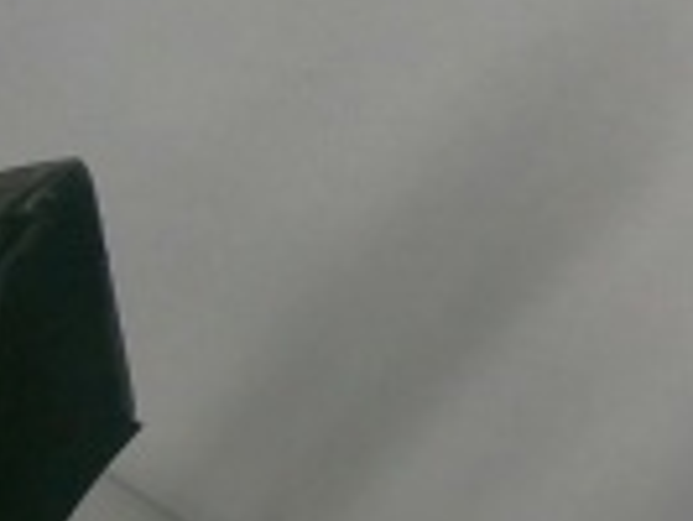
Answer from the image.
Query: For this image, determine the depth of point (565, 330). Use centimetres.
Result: The distance from the camera to point (565, 330) is 17.8cm.
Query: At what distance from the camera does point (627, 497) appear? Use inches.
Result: The depth of point (627, 497) is 7.2in.
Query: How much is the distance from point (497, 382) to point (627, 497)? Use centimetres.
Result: From point (497, 382) to point (627, 497) it is 3.0cm.
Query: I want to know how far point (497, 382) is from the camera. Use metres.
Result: Relative to the camera, point (497, 382) sits at a depth of 0.180m.
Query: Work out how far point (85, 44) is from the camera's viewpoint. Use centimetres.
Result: Along the camera's viewing axis, point (85, 44) is 17.4cm out.
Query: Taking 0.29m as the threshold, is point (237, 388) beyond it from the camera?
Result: no
